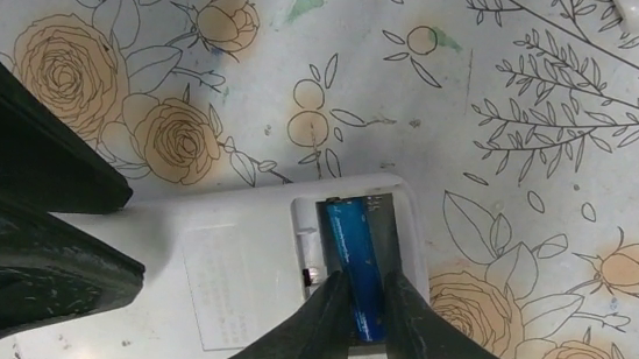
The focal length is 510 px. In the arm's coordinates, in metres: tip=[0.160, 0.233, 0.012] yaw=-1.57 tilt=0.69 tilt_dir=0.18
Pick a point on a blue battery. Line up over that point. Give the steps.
Blue battery: pixel (347, 209)
Spot straight below the gripper: (365, 282)
Error right in the image ≈ -0.005 m
Error up in the image ≈ 0.022 m
Image right, in the arm's axes = (cos(yaw), sin(yaw)) = (cos(-1.57), sin(-1.57)) = (0.001, -1.000)
Image up, in the arm's axes = (-sin(yaw), cos(yaw)) = (1.000, 0.001)
Move = error right × image right + error up × image up = -0.005 × (0.001, -1.000) + 0.022 × (1.000, 0.001) = (0.022, 0.005) m
Goal = tip + move = (0.160, 0.233) + (0.022, 0.005) = (0.182, 0.238) m
Distance to move = √(0.022² + 0.005²) = 0.023 m
Lined up to begin with (within 0.02 m)? 0.023 ≥ 0.02, so no
